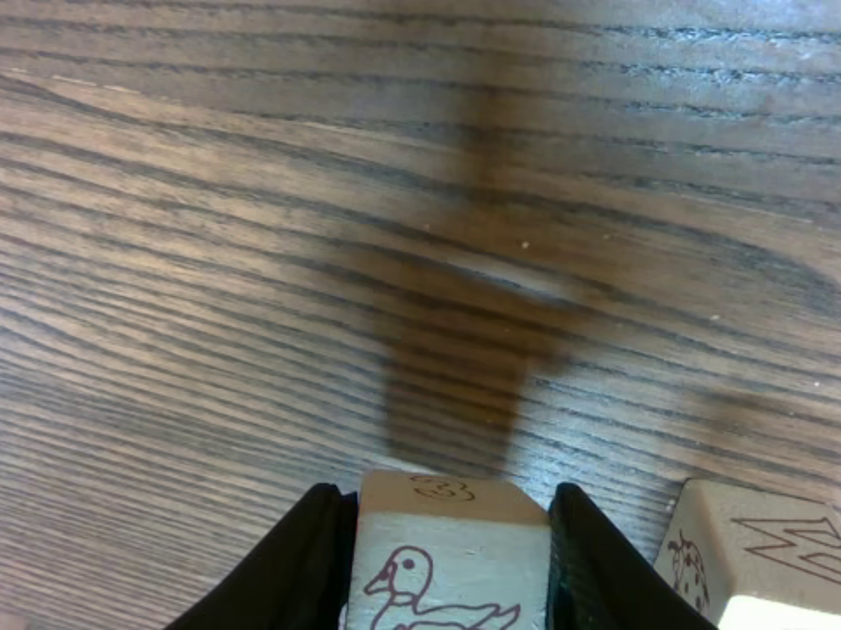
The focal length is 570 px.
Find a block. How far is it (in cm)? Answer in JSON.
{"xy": [451, 567], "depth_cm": 8.3}
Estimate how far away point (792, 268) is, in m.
0.100
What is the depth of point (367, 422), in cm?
12.8
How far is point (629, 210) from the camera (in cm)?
10.2
